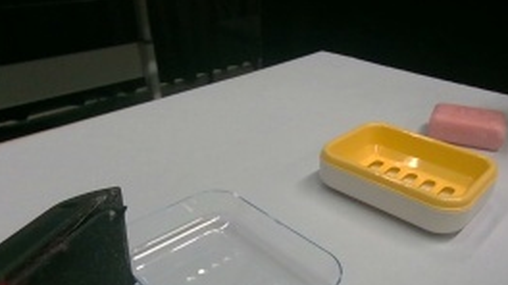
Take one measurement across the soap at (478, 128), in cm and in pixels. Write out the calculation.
True size ≈ 7.6 cm
Opposite edges: (430, 119), (505, 133)
Apparent size = sqrt((505 - 430)^2 + (133 - 119)^2) = 76 px
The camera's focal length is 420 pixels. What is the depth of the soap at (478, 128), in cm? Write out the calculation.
Depth = focal length * true size / apparent size = 420 * 7.6 / 76 = 42.0 cm
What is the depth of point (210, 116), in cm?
50.7
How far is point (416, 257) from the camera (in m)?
0.296
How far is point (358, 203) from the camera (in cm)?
35.3
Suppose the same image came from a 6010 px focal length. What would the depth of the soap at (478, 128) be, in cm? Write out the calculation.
Depth = focal length * true size / apparent size = 6010 * 7.6 / 76 = 601.0 cm
